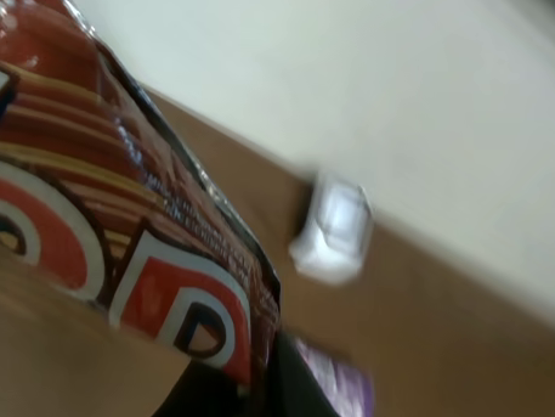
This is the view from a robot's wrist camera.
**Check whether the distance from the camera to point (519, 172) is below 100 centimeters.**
yes

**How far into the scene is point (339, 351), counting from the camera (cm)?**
Approximately 57.7 centimeters.

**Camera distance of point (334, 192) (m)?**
That's 0.578 meters.

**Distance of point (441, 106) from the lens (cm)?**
Approximately 51.7 centimeters.

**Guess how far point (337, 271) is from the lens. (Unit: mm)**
I'd estimate 577 millimeters.

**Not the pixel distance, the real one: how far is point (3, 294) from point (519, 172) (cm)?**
approx 67.9 centimeters

